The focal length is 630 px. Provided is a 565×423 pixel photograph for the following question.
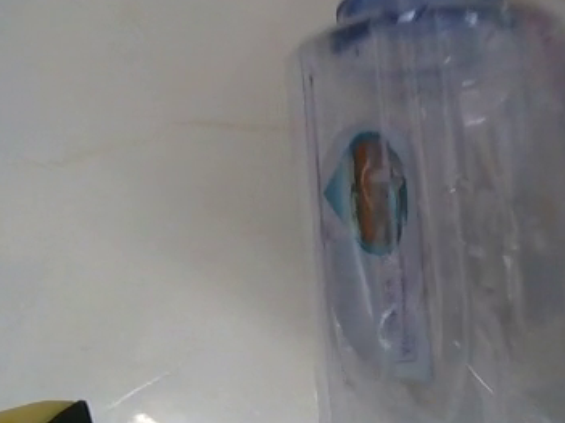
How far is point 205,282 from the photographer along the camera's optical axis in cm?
16.6

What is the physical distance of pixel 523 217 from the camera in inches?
5.51

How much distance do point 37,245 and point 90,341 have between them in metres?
0.031

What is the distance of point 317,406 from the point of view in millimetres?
154

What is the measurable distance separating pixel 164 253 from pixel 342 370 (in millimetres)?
57

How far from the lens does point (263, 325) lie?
0.526 ft

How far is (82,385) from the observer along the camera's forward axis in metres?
0.176

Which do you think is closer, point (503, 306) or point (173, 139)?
point (503, 306)

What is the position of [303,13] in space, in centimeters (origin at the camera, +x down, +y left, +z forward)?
(-5.1, -0.6, 16.3)

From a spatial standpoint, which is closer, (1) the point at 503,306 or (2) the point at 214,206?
(1) the point at 503,306

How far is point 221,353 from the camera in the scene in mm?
164

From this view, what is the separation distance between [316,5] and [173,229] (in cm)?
6.9

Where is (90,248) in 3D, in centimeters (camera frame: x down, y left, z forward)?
(1.0, 5.1, 17.8)

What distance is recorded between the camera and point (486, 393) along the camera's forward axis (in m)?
0.132

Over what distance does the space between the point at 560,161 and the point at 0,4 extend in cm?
16.2

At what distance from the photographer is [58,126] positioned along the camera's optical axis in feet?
0.604
